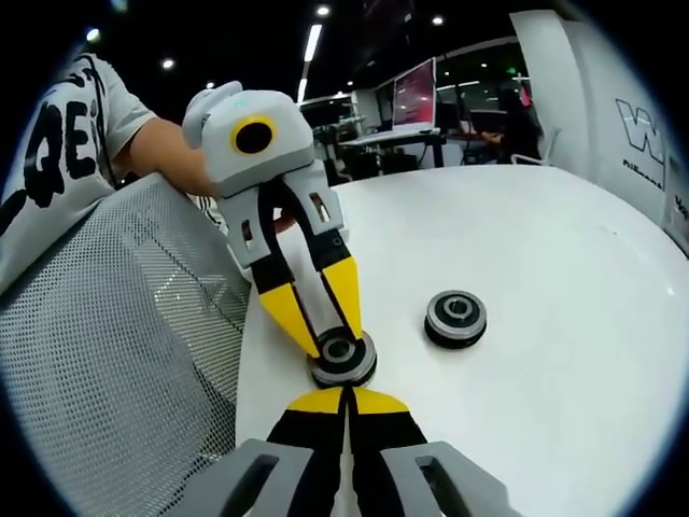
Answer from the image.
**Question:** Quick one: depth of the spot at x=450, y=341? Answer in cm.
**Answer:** approx. 12.8 cm

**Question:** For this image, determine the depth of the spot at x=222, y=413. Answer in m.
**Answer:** approx. 0.128 m

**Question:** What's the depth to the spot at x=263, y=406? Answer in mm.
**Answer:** approx. 124 mm

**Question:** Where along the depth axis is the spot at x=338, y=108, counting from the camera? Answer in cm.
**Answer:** approx. 314.8 cm

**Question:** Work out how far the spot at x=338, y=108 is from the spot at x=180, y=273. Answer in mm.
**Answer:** approx. 4116 mm

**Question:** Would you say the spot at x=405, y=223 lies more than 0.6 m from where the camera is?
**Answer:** no

